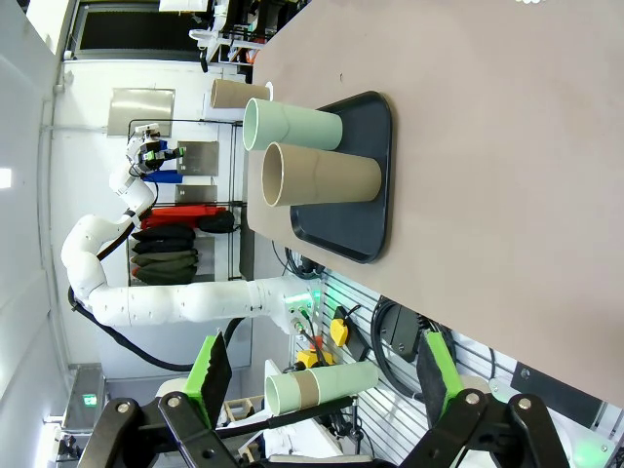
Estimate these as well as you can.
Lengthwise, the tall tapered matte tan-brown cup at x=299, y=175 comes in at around 17.0 cm.
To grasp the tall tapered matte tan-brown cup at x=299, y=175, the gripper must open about 7.1 cm.
